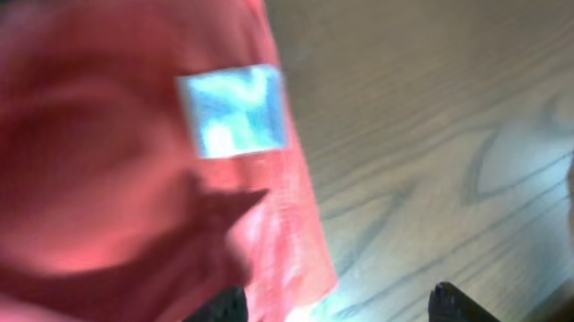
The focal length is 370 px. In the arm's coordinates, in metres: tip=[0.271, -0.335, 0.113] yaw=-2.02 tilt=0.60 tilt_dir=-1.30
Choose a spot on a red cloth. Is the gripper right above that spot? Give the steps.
Red cloth: at (112, 243)
Where the gripper would land: (238, 218)
Gap right in the picture: about -0.060 m
Gap up in the picture: about -0.008 m
Picture right, in the arm's axes = (cos(yaw), sin(yaw)) = (cos(-2.02), sin(-2.02)) = (-0.434, -0.901)
Picture up, in the arm's axes = (-sin(yaw), cos(yaw)) = (0.901, -0.434)
Move = gap right * picture right + gap up * picture up = -0.060 * (-0.434, -0.901) + (-0.008) * (0.901, -0.434) = (0.019, 0.058) m
Target = tip + move = (0.271, -0.335) + (0.019, 0.058) = (0.290, -0.277) m
Distance to move = sqrt(0.019^2 + 0.058^2) = 0.061 m
Lined up (within 0.02 m)? 0.061 >= 0.02, so no
